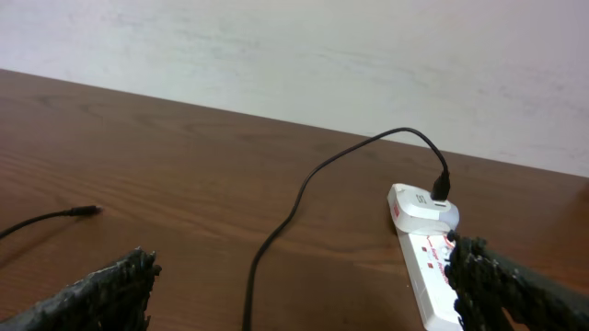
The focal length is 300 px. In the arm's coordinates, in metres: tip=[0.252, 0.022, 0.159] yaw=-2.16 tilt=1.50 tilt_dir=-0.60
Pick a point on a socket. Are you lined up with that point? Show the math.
Socket: pixel (425, 267)
Where the gripper would land if lowered vertically: below the image
Error right in the image ≈ 0.147 m
Error up in the image ≈ 0.137 m
Image right, in the arm's axes = (cos(yaw), sin(yaw)) = (cos(-2.16), sin(-2.16)) = (-0.556, -0.831)
Image up, in the arm's axes = (-sin(yaw), cos(yaw)) = (0.831, -0.556)
Move = error right × image right + error up × image up = 0.147 × (-0.556, -0.831) + 0.137 × (0.831, -0.556) = (0.032, -0.198) m
New position = tip + move = (0.252, 0.022) + (0.032, -0.198) = (0.284, -0.176) m
Distance to move = √(0.032² + (-0.198)²) = 0.201 m
Lined up (within 0.02 m)? 0.201 ≥ 0.02, so no
